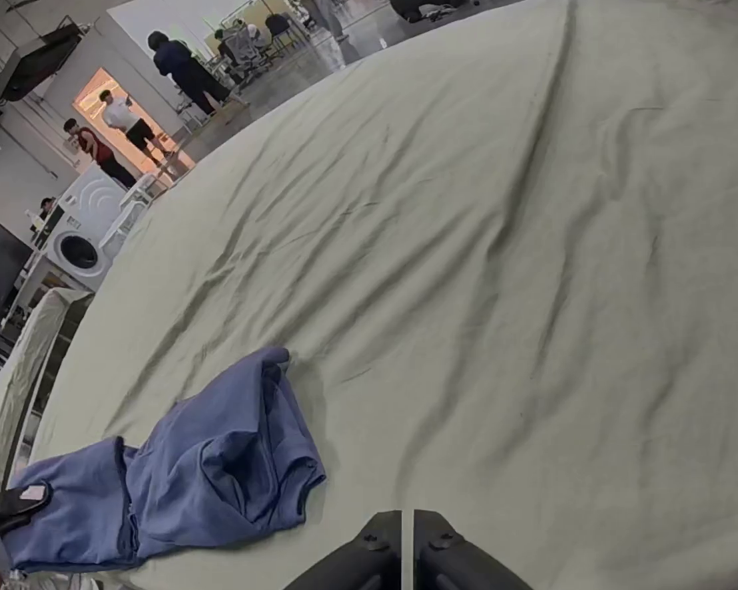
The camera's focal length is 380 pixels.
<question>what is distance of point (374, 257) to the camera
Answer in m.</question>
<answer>That's 0.343 metres.</answer>
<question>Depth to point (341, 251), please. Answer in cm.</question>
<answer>Point (341, 251) sits about 37.6 centimetres away.</answer>
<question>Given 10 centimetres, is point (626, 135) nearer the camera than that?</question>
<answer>no</answer>
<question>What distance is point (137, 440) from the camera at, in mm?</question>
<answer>It's roughly 384 millimetres from the lens.</answer>
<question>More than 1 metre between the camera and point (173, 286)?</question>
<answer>no</answer>
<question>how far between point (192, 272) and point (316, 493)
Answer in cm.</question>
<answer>Roughly 45.5 centimetres.</answer>
